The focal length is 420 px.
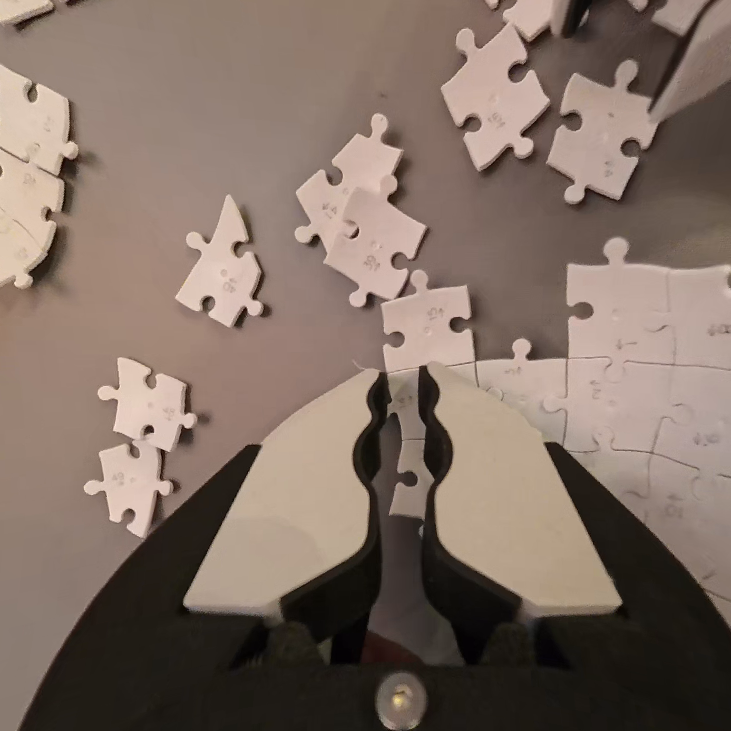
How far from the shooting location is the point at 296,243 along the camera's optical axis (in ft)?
0.508

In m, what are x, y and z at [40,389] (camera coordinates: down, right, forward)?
(0.012, -0.127, 0.181)

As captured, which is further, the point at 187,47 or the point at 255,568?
the point at 187,47

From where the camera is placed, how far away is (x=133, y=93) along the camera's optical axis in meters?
0.166

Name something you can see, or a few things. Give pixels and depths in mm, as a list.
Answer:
- grey table [227, 64]: 158 mm
- puzzle ball [719, 420]: 91 mm

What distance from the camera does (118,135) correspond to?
6.63 inches

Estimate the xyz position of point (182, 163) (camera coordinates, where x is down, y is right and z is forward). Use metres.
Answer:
(-0.068, -0.062, 0.163)

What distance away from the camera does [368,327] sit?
15.0 centimetres

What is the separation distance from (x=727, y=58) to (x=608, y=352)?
0.066m

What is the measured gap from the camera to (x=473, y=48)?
5.34 inches

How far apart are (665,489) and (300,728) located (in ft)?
0.344

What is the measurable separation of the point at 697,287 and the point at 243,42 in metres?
0.158

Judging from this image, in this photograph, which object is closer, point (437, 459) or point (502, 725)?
point (502, 725)

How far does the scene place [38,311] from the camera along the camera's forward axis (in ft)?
0.589

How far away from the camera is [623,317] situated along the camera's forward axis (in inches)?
4.32

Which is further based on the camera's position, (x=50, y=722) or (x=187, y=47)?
(x=187, y=47)

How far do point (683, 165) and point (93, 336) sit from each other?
0.210 meters

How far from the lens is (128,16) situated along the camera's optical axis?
0.165 m
